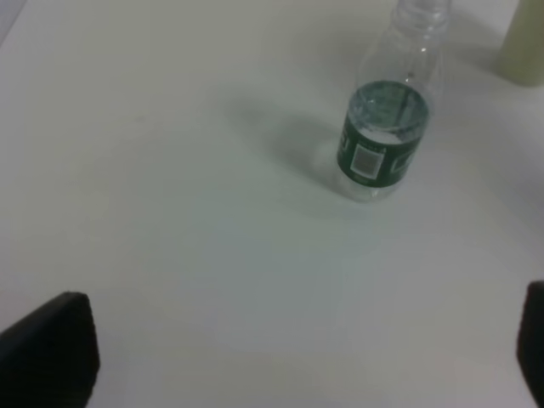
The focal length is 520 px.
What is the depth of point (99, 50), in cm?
51.7
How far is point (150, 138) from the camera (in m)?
0.45
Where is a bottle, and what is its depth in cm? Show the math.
Position in the image: (395, 97)
Opposite edges: (356, 87), (435, 108)
Apparent size = √((435 − 356)² + (108 − 87)²) = 82 px
True size ≈ 5.6 cm
Depth = focal length × true size ÷ apparent size = 520 × 5.6 ÷ 82 = 35.5 cm
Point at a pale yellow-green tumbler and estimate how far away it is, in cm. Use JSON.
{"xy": [522, 53], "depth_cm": 47.6}
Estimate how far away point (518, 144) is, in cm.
46.0
